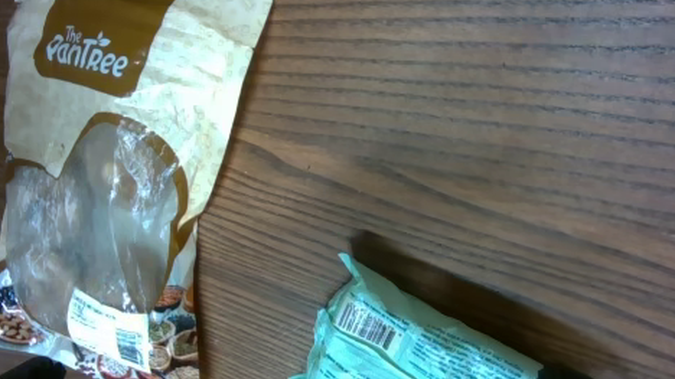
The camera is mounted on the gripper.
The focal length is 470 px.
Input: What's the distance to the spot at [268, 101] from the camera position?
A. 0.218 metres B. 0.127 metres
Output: A
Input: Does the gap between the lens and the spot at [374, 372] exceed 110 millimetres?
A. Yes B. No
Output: A
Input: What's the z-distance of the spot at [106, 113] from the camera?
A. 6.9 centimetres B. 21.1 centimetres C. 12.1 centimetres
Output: B
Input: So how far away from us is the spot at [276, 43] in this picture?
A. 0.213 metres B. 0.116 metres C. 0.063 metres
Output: A
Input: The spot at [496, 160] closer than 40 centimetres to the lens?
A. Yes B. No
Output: A
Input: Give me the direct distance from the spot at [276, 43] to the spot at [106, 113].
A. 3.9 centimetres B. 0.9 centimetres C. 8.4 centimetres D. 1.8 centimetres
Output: C
